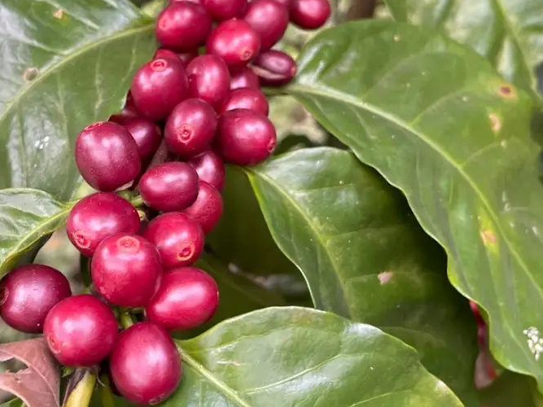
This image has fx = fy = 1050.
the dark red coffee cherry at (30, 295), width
I'd say 1.5 centimetres.

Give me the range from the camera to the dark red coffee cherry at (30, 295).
It's roughly 21.0 centimetres from the lens.

